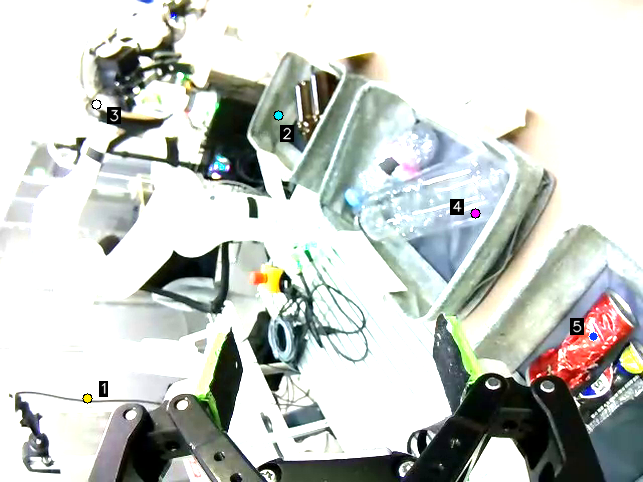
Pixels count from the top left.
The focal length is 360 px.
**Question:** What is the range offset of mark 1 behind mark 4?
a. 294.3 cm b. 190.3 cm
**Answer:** b

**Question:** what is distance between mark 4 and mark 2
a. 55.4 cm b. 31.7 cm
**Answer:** a

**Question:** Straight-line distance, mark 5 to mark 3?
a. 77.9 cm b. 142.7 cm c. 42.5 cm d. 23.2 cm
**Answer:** a

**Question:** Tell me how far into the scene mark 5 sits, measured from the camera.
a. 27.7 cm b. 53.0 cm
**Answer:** a

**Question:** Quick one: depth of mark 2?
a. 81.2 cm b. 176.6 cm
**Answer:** a

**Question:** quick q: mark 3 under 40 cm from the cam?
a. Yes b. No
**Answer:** b

